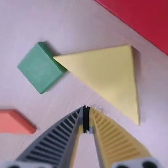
<question>What's the distance to the green square located at (39, 66) from the camera position? Say it as you would aloud.</question>
<answer>sixteen centimetres</answer>
<question>I'd like to know the width of the green square located at (39, 66). Say it as you would aloud.</question>
<answer>four centimetres</answer>
<question>I want to know how far the yellow triangle located at (108, 76) is from the camera. Say it as you would aloud.</question>
<answer>fifteen centimetres</answer>
